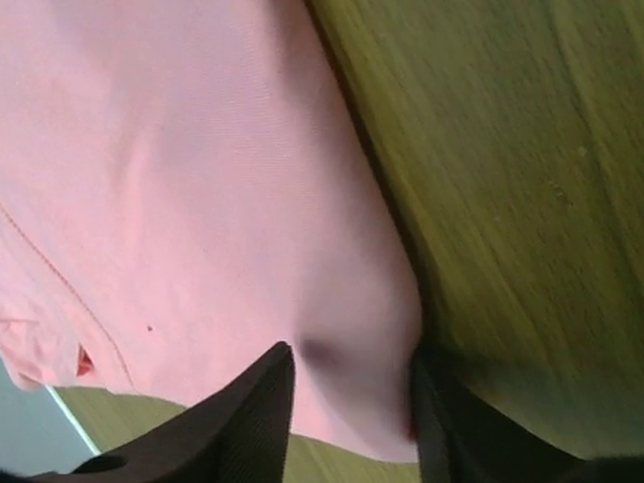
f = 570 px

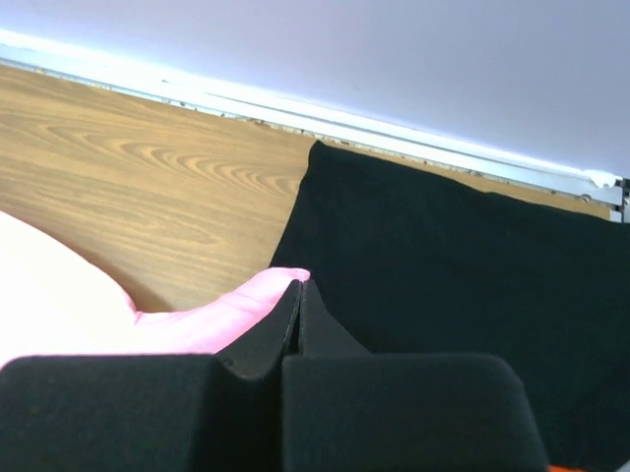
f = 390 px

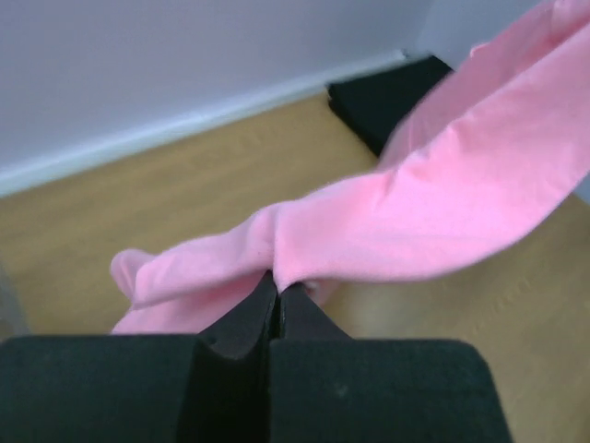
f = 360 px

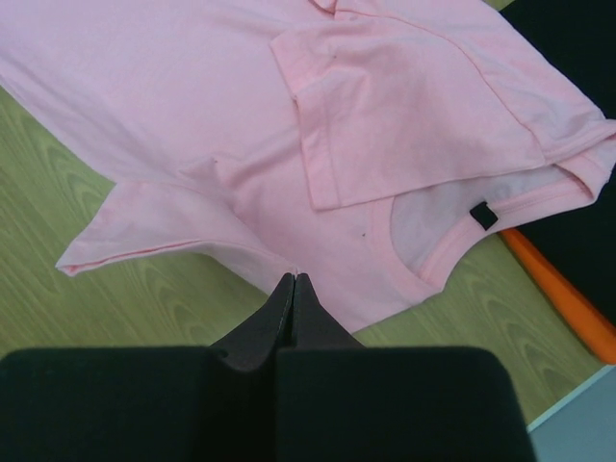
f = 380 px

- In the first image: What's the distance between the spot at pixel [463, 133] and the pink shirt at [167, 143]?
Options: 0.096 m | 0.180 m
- 0.096 m
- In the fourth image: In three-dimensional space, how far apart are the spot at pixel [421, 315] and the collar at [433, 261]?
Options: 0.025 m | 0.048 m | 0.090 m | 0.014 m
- 0.048 m
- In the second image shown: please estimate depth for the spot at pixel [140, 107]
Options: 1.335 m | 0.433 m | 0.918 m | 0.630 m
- 0.433 m
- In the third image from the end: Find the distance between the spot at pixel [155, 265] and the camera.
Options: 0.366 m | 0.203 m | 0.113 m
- 0.366 m
